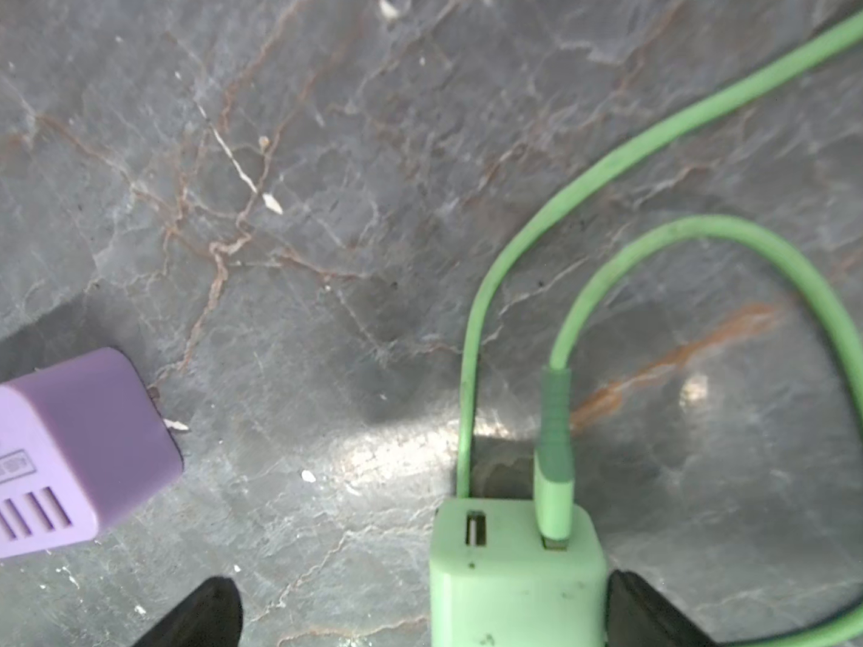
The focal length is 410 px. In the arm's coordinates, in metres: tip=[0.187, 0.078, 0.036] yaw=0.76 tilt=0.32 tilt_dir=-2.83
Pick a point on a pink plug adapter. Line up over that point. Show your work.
Pink plug adapter: pixel (39, 461)
Going straight down, the gripper lands at: (419, 586)
Gap right in the picture ≈ -0.112 m
Gap up in the picture ≈ 0.014 m
Picture right, in the arm's axes = (cos(yaw), sin(yaw)) = (cos(0.76), sin(0.76)) = (0.725, 0.689)
Picture up, in the arm's axes = (-sin(yaw), cos(yaw)) = (-0.689, 0.725)
Move = gap right · picture right + gap up · picture up = -0.112 · (0.725, 0.689) + 0.014 · (-0.689, 0.725) = (-0.091, -0.067) m
Target = tip + move = (0.187, 0.078) + (-0.091, -0.067) = (0.096, 0.011) m
Distance to move = √((-0.091)² + (-0.067)²) = 0.113 m
Already lined up (within 0.02 m)? 0.113 ≥ 0.02, so no
